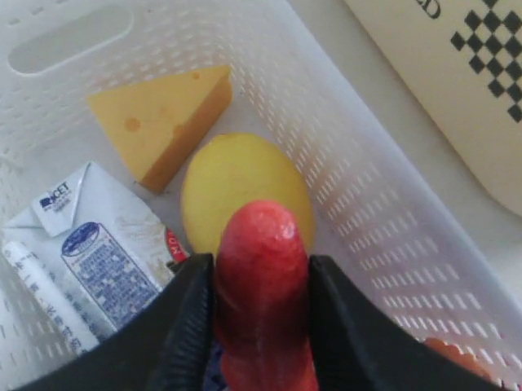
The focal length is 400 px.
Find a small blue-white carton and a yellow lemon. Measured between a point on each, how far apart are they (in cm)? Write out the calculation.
Small blue-white carton: pixel (90, 252), depth ≈ 14.9 cm
Yellow lemon: pixel (245, 191), depth ≈ 15.5 cm
Gap across the image ≈ 6.1 cm
Depth gap = 15.5 - 14.9 = 0.6 cm
Distance = sqrt(gap across the image^2 + depth gap^2) = sqrt(6.1^2 + 0.6^2) = 6.1 cm
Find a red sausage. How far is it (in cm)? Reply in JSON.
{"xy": [263, 284], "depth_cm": 9.5}
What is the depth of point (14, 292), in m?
0.157
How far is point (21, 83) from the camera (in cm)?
17.5
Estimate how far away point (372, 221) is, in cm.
15.6
